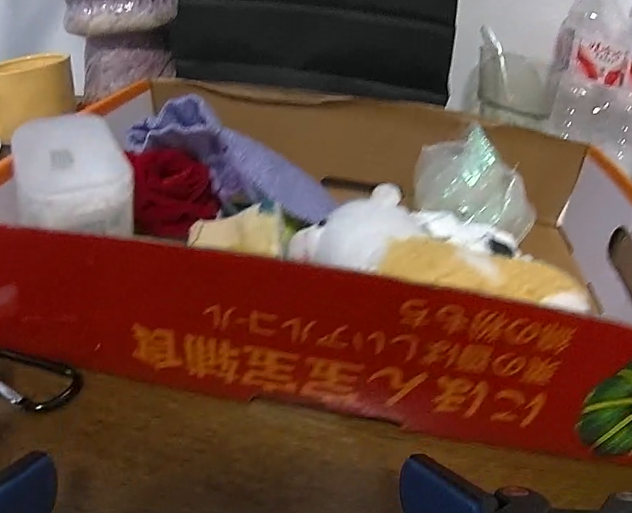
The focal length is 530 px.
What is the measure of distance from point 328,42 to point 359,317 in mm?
348

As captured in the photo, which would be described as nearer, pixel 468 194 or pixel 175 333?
pixel 175 333

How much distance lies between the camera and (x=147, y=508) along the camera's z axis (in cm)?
15.2

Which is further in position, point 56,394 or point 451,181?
point 451,181

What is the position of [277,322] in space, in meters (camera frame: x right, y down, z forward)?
(-0.013, 0.022, 0.171)

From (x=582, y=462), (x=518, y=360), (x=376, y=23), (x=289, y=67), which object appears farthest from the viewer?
(x=289, y=67)

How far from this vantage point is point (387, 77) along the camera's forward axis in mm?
444

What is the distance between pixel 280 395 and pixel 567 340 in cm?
10.5

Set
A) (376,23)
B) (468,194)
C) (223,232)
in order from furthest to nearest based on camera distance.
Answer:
(376,23) > (468,194) > (223,232)

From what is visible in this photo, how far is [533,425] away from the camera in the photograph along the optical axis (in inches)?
7.12

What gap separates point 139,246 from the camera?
161 millimetres

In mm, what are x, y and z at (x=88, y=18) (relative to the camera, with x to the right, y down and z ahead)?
(-214, -248, 456)

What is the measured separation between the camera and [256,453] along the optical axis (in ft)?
0.585

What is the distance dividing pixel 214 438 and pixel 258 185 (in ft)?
0.410

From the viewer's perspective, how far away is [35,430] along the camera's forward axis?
172 millimetres

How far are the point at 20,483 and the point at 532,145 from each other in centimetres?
35.9

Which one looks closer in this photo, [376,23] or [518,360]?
[518,360]

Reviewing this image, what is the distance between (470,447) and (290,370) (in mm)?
78

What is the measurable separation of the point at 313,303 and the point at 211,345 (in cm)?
4.3

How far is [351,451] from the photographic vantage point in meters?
0.184

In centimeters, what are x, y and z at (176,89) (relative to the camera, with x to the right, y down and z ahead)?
(-9.7, -12.4, 36.4)

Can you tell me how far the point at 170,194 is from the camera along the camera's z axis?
23.4 centimetres

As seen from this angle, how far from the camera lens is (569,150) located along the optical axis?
13.63 inches
